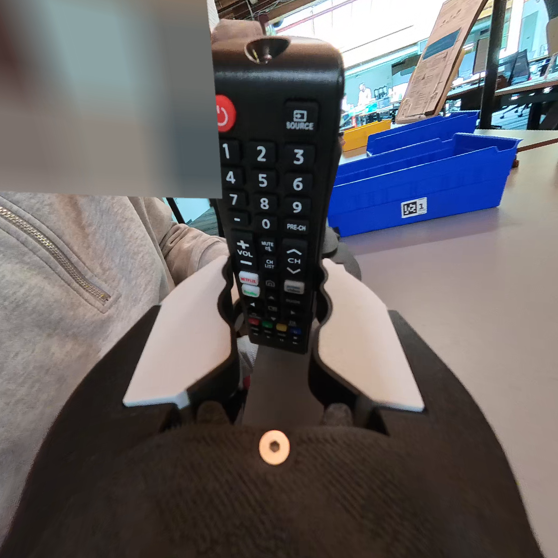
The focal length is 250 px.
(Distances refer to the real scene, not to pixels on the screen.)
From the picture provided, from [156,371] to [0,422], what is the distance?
15.5 cm

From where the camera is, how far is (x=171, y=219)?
1.309 ft

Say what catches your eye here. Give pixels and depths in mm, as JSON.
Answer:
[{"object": "long black plastic remote control", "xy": [276, 202], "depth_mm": 94}]

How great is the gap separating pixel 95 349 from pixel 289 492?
0.230 m

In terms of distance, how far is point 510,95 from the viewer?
2.262 m

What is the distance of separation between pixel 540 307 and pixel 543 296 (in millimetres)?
19

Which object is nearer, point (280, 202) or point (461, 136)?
point (280, 202)

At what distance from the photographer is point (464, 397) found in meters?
0.066

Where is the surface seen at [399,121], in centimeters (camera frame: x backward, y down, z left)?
(-119.5, -75.4, -57.2)

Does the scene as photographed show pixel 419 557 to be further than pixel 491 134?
No

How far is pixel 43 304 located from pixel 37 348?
3.0cm

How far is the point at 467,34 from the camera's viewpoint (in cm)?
86.9

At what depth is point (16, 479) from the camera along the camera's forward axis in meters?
0.145

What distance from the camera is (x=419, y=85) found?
1.090 metres

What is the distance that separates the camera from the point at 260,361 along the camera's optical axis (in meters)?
0.281

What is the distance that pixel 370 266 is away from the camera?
383 millimetres

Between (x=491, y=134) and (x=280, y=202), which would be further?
(x=491, y=134)

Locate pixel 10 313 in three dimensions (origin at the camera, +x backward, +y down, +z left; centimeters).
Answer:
(-15.7, 2.2, 17.1)
